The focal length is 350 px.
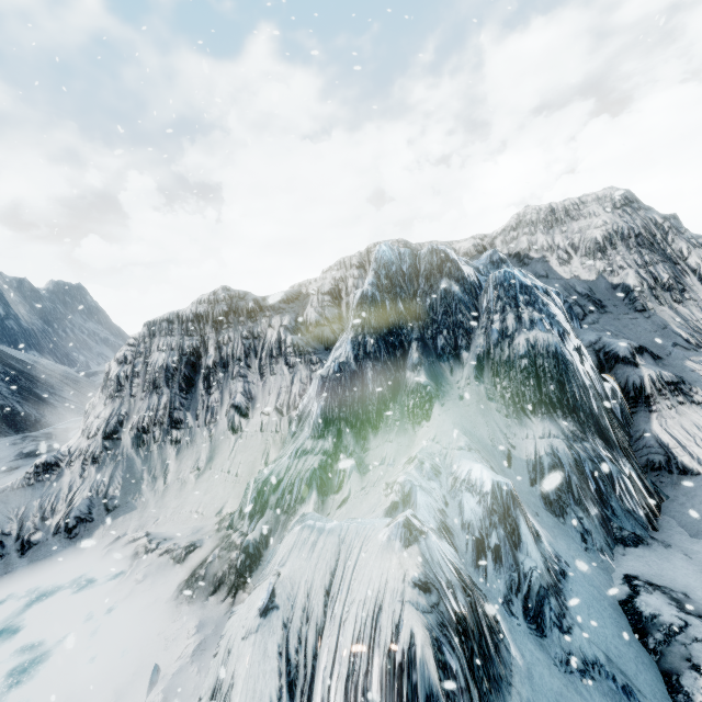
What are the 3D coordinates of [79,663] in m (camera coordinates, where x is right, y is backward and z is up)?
(-3.57, -4.62, -4.10)

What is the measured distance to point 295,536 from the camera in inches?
158

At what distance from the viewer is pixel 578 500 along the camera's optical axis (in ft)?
14.9

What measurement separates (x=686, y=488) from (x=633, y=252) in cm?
637

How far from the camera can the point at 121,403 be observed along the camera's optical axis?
9.98 meters

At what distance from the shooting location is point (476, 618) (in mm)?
2926

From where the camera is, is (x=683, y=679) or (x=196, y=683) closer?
(x=683, y=679)

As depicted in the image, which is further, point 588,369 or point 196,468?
point 196,468

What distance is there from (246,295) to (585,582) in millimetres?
11052

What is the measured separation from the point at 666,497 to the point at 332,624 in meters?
4.97

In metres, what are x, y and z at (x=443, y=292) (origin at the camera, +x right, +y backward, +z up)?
(2.25, -8.52, 1.43)

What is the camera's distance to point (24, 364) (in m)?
28.5

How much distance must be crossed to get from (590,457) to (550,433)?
0.59 m

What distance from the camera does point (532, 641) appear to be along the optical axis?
126 inches

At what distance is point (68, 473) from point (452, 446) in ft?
30.6

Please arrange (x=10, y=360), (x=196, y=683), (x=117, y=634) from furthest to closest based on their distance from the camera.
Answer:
(x=10, y=360)
(x=117, y=634)
(x=196, y=683)

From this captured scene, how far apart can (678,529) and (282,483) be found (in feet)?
18.7

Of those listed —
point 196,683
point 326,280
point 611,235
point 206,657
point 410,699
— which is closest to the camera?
point 410,699

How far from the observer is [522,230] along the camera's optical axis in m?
11.2

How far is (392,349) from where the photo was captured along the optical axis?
7801mm

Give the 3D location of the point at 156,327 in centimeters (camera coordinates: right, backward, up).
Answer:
(-618, -1115, 75)

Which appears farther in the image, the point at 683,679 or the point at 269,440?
the point at 269,440

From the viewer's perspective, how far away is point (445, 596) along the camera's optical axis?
2.92 m
